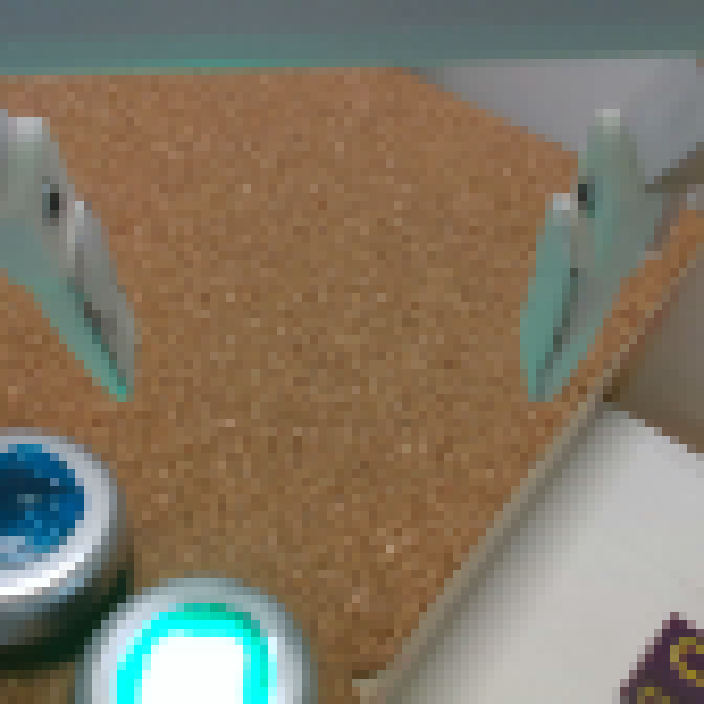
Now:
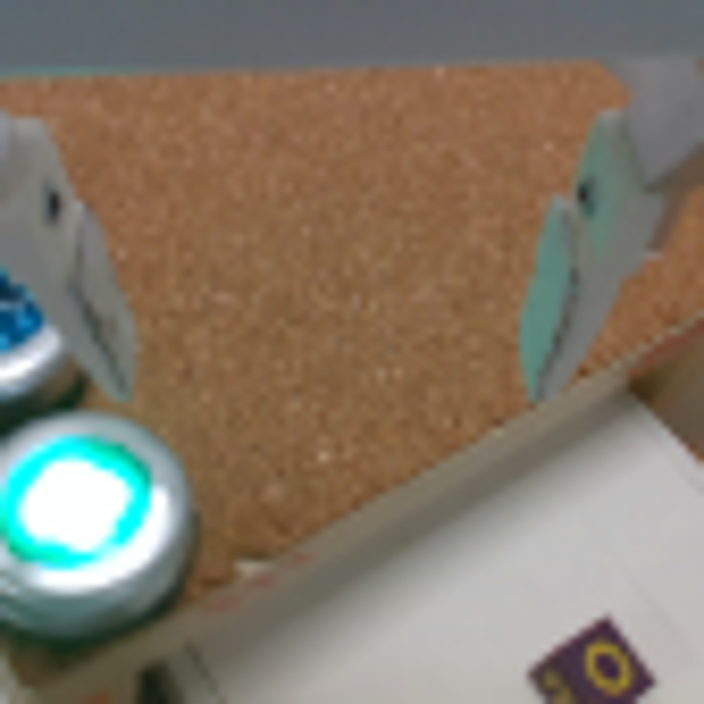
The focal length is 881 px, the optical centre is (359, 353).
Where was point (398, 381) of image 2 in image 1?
[424, 451]
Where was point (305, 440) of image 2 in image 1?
[365, 537]
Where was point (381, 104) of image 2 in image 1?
[296, 193]
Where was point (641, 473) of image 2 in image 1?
[635, 466]
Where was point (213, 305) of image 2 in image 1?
[222, 433]
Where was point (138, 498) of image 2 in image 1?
[255, 655]
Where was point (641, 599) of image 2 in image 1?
[683, 585]
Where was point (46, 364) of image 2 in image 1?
[103, 546]
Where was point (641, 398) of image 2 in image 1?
[606, 397]
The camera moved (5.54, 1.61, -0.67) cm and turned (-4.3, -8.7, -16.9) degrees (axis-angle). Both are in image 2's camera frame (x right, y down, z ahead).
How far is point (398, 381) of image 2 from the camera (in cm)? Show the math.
Match in image 1: (424, 451)
Lens distortion: small
Without the rotation = (424, 451) rotated by (4.3, 8.7, 16.9) degrees = (536, 421)
Disparity in x = 536 - 398 = 138 px
Pixels from centre = 536 - 359 = 177 px
Depth = (focal length * move right - pixels from centre * move ahead) / disparity = (881 * 5.54 - 177 * (-0.67)) / 138 = (4880.74 - (-118.59)) / 138 = 4999.33 / 138 = 36.2 cm
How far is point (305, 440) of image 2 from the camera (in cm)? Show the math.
Match in image 1: (365, 537)
Lens distortion: small
Without the rotation = (365, 537) rotated by (4.3, 8.7, 16.9) degrees = (453, 484)
Disparity in x = 453 - 305 = 148 px
Pixels from centre = 453 - 359 = 94 px
Depth = (focal length * move right - pixels from centre * move ahead) / disparity = (881 * 5.54 - 94 * (-0.67)) / 148 = (4880.74 - (-62.98)) / 148 = 4943.72 / 148 = 33.4 cm
